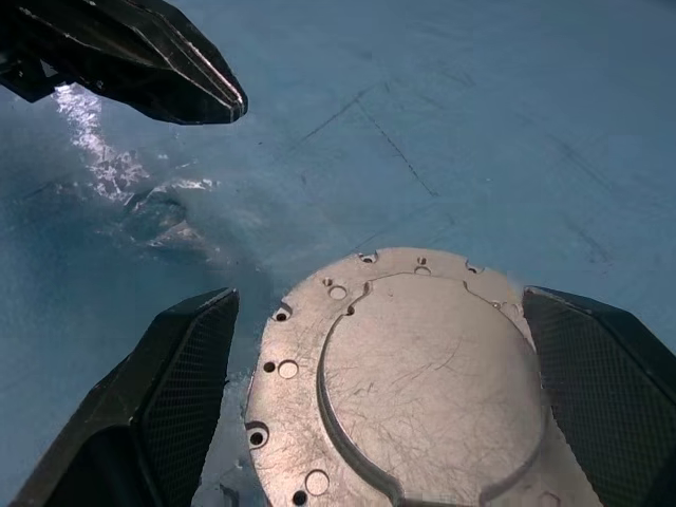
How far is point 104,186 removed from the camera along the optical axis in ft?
0.683

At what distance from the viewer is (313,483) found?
0.089 m

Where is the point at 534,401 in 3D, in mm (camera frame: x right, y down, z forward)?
(45, 33, 92)

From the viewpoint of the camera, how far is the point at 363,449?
0.293 feet

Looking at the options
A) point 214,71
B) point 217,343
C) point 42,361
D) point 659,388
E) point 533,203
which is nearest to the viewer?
point 659,388

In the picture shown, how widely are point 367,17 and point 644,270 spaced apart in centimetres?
27.2

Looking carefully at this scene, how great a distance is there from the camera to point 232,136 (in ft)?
0.769

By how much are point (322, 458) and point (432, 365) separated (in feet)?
0.105

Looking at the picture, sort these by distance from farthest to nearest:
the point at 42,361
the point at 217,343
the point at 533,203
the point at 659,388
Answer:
the point at 533,203 > the point at 42,361 > the point at 217,343 > the point at 659,388

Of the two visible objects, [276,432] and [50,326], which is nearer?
[276,432]

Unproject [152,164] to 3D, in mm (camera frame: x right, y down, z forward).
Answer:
(-96, -48, 219)

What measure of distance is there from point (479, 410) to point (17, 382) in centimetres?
15.4

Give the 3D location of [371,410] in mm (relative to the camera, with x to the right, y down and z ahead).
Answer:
(8, 35, 93)

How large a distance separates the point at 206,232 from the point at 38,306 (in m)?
0.072

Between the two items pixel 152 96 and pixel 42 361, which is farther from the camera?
pixel 42 361

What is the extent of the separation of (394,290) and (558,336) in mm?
39

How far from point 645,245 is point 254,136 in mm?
205

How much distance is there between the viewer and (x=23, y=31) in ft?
0.381

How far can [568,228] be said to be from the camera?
200mm

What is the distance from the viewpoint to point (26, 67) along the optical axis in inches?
5.03

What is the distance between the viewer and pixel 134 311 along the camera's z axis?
0.539ft

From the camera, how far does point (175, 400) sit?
68 millimetres

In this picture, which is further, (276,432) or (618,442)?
(276,432)
